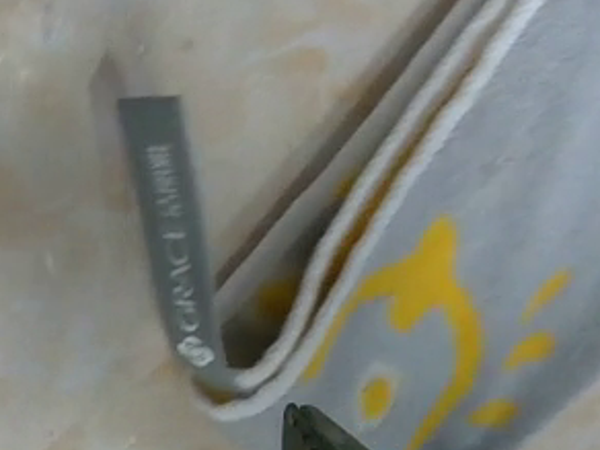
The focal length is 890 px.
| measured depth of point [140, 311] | 18.3 cm. |
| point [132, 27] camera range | 15.6 cm. |
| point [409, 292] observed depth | 21.4 cm. |
